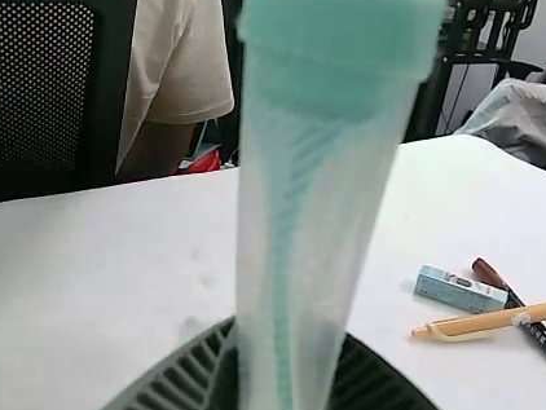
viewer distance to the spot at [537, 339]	41 cm
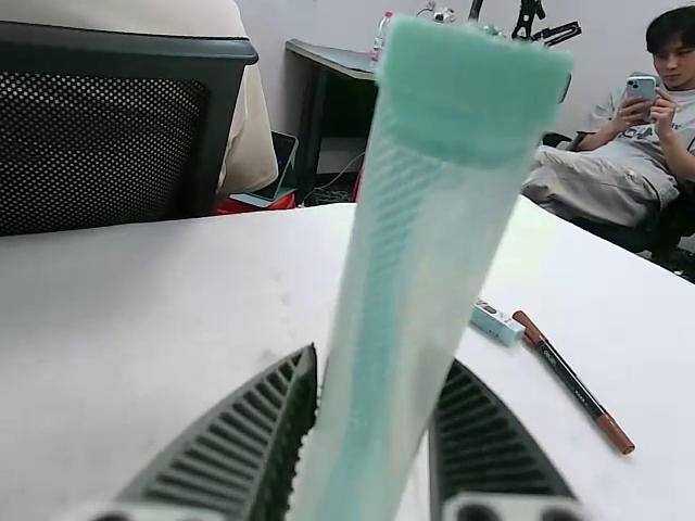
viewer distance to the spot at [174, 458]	9 cm
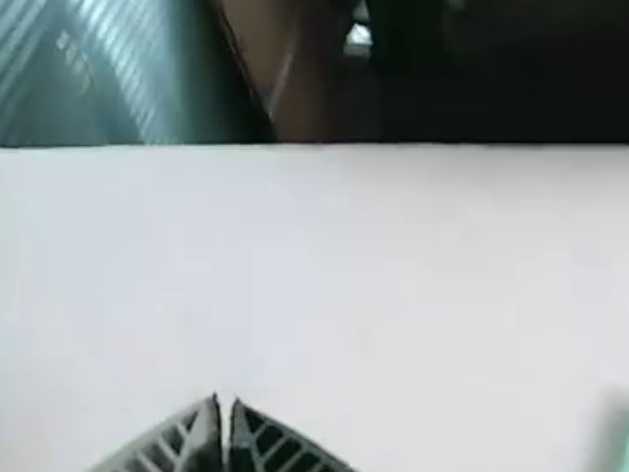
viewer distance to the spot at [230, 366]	42 cm
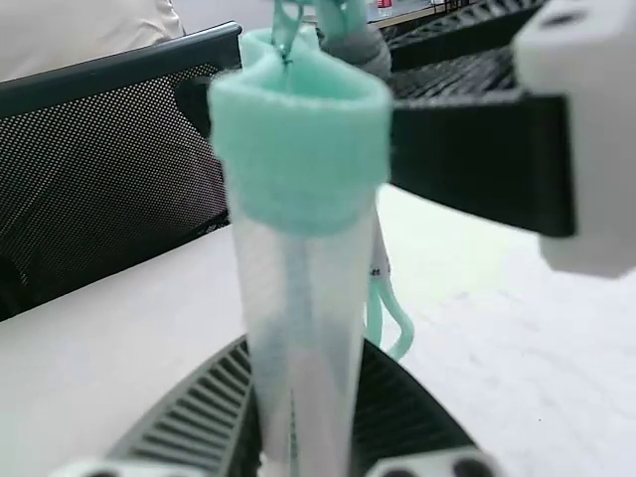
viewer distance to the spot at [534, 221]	7 cm
